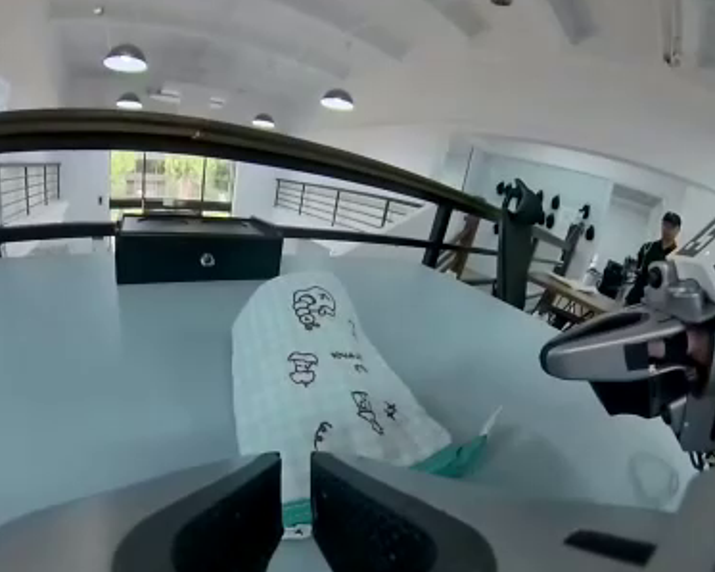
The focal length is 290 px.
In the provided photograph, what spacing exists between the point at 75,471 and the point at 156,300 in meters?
0.238

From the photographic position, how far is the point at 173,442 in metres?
0.143

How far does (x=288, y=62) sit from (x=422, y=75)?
238.5 cm

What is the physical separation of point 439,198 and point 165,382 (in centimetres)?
113.5

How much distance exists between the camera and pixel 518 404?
0.292m

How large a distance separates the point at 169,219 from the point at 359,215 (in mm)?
5487

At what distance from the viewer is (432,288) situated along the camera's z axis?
0.665m

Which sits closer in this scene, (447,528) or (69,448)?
(447,528)

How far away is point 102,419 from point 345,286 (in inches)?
16.62

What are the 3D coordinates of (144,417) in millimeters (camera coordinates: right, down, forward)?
(-142, 89, 151)

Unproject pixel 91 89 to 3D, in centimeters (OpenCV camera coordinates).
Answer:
(-445.6, -369.5, 330.8)

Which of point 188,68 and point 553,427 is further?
point 188,68

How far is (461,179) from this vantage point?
532.4 centimetres

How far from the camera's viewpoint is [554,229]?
4836mm

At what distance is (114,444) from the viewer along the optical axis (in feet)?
0.406

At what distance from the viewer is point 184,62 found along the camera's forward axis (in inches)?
151.33

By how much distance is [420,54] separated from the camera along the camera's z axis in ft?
13.454

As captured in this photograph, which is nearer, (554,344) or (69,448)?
(69,448)

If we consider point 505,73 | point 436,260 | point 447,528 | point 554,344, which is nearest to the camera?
point 447,528

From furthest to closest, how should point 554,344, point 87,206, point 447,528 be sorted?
point 87,206
point 554,344
point 447,528

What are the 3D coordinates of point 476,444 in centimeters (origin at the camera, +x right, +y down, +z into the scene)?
(9.8, 12.2, 20.8)

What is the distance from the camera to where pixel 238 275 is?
41.5 centimetres

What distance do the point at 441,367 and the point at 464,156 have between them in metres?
5.755
